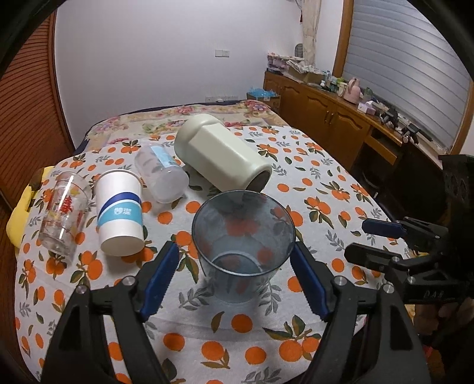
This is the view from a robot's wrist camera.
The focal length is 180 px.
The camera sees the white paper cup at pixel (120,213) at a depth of 15.9 cm.
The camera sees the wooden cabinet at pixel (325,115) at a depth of 134.5 cm.
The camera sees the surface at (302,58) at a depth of 160.1 cm.
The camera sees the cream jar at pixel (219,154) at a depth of 22.5 cm.
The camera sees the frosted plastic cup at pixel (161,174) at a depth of 21.4 cm.
